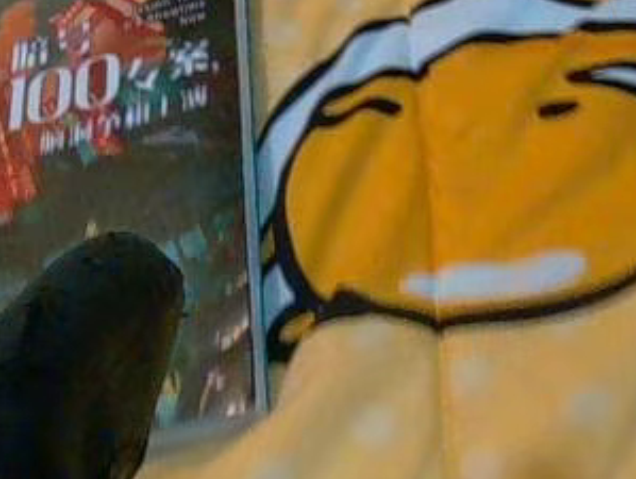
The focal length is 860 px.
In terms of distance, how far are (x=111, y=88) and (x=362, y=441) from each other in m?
0.161

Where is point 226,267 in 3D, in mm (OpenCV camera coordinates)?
(-26, 8, 249)

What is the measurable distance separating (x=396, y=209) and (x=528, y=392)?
0.231 ft

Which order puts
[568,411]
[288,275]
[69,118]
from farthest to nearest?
[69,118] > [288,275] > [568,411]

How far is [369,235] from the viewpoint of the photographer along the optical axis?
0.811 ft

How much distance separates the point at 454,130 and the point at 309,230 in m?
0.054

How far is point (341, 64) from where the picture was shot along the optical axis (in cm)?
29.3

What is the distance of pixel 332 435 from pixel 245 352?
0.035 metres

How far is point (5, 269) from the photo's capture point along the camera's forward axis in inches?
10.87

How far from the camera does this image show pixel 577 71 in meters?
0.258

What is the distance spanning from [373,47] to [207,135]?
65 millimetres

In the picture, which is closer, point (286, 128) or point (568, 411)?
point (568, 411)

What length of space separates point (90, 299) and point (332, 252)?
6.48 inches

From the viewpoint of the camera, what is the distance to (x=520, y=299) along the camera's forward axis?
0.717ft

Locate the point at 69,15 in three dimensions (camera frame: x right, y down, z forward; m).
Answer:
(-0.093, -0.084, 0.329)

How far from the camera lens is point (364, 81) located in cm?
28.4

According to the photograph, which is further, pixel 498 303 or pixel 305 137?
pixel 305 137

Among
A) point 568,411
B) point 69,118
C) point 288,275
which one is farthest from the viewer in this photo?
point 69,118

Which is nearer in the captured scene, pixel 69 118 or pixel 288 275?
pixel 288 275

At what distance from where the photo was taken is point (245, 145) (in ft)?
0.895

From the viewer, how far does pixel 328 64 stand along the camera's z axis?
295mm

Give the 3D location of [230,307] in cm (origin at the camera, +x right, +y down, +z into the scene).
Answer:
(-2.4, 1.9, 24.1)

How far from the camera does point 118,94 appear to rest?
301mm
